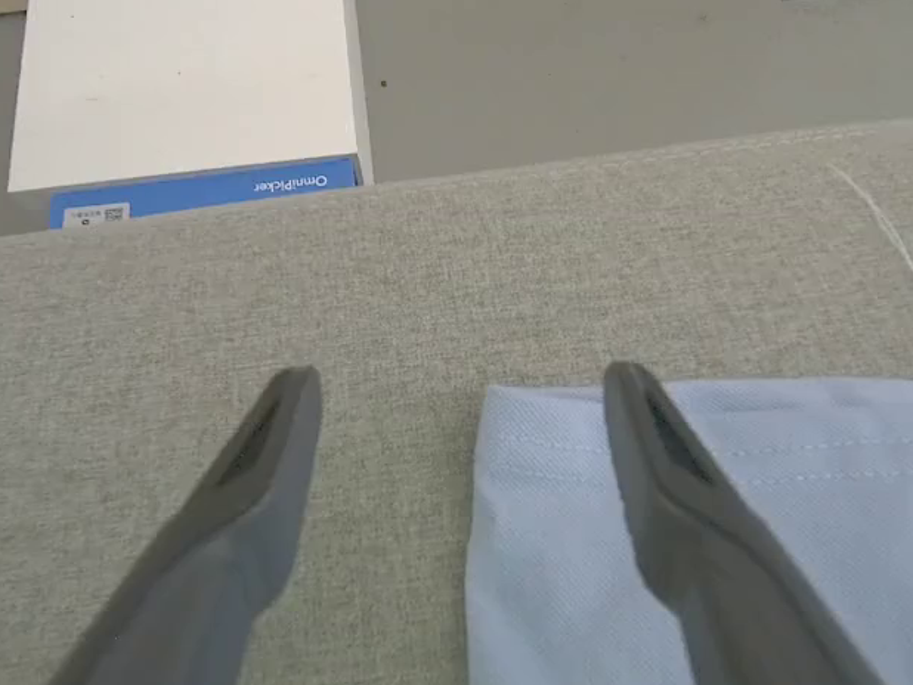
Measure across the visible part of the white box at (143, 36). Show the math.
True span ≈ 22.8 cm
Edge pixels: (24, 50), (353, 13)
Apparent span = √((353 − 24)² + (50 − 13)²) = 331 px
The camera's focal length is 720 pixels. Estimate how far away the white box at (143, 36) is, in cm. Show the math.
Depth = focal length × true span ÷ apparent span = 720 × 22.8 ÷ 331 = 49.6 cm
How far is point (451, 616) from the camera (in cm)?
15.5
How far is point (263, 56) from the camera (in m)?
0.48
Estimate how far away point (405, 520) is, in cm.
16.3
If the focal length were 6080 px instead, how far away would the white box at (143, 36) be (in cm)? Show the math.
Depth = focal length × true span ÷ apparent span = 6080 × 22.8 ÷ 331 = 418.8 cm
